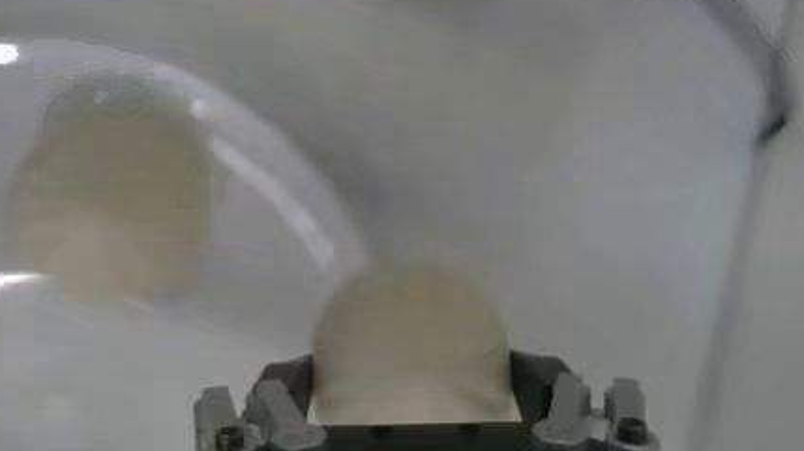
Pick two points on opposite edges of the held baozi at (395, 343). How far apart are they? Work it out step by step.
Real size: about 7.5 cm
Edges: (313, 343), (508, 343)
Apparent size = 508 - 313 = 195 px
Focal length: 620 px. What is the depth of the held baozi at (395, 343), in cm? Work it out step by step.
Distance = focal length * real size / apparent size = 620 * 7.5 / 195 = 23.8 cm
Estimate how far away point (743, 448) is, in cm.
40.1
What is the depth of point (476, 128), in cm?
35.7
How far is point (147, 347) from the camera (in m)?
0.301
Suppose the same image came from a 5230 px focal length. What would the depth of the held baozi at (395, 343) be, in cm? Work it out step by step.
Distance = focal length * real size / apparent size = 5230 * 7.5 / 195 = 201.2 cm
